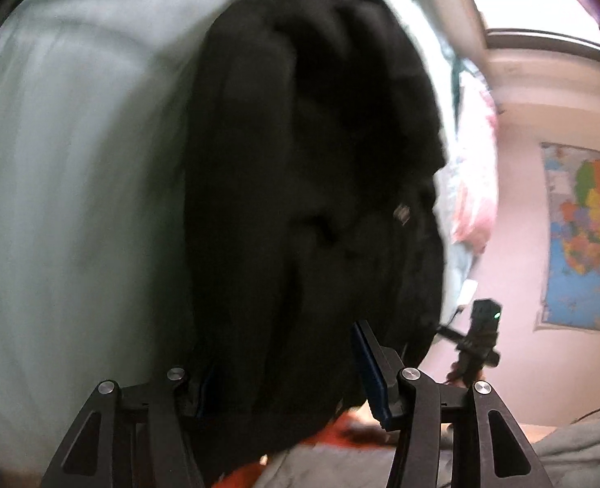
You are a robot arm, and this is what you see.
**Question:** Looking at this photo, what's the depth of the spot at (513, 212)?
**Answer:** Somewhere near 97.0 centimetres.

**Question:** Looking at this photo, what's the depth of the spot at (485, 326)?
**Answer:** Somewhere near 42.9 centimetres.

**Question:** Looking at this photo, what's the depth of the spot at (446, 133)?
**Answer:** Somewhere near 64.5 centimetres.

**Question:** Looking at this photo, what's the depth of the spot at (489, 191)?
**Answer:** Somewhere near 80.1 centimetres.

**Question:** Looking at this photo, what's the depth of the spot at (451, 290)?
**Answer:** Somewhere near 69.1 centimetres.

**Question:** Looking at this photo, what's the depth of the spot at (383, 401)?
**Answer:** Somewhere near 6.7 centimetres.

